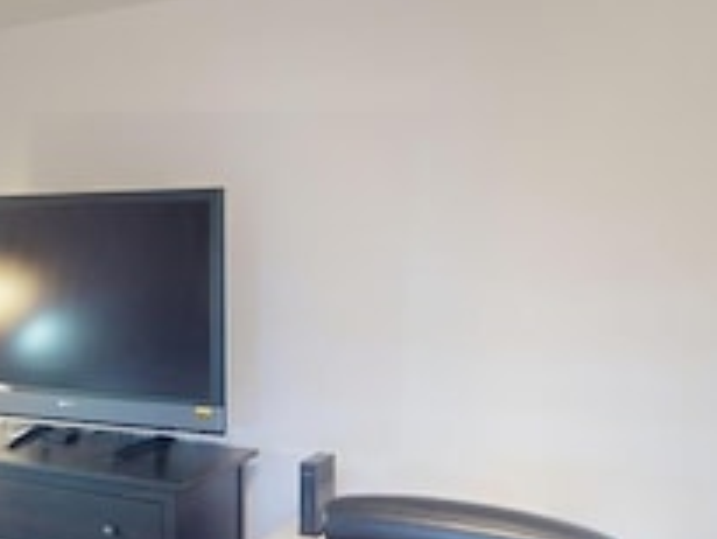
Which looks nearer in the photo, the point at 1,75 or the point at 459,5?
the point at 459,5

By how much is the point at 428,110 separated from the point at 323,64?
38 centimetres

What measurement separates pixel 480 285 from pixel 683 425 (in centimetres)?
66

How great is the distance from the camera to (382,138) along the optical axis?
9.19 feet

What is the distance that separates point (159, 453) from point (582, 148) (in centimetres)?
152

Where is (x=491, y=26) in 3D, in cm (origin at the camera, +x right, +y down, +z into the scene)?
(35, -69, 274)

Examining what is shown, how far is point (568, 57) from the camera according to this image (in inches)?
105

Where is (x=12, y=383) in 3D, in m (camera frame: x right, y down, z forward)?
(-1.16, 0.38, 2.70)

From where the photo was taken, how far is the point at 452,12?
2.77 metres

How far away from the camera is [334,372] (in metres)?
2.80

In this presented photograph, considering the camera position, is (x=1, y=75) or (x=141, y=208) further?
(x=1, y=75)

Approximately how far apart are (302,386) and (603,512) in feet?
3.16

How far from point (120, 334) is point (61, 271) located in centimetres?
29

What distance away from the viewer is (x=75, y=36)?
318cm

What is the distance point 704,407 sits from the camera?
8.21 feet

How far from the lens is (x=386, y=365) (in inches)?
108

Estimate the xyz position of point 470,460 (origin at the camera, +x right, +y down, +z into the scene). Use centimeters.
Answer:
(31, 58, 265)

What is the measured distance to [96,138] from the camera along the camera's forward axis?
3120 mm

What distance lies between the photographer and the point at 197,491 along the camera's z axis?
2.44 meters

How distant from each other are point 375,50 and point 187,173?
28.9 inches
